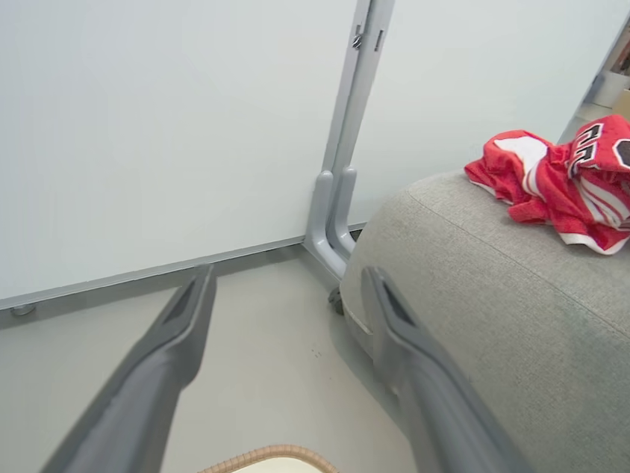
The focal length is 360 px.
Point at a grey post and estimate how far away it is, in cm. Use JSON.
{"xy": [341, 148], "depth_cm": 74.3}
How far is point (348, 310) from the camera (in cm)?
59.7
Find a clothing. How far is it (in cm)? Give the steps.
Position in the image: (599, 187)
Opposite edges: (590, 247), (610, 115)
Size in pixels = √((610 − 590)² + (247 − 115)²) = 134 px
True size ≈ 14.1 cm
Depth = focal length × true size / size in pixels = 360 × 14.1 / 134 = 37.9 cm
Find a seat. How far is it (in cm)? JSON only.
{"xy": [547, 337], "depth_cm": 35.4}
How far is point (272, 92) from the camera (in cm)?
59.0
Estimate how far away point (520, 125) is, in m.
1.035
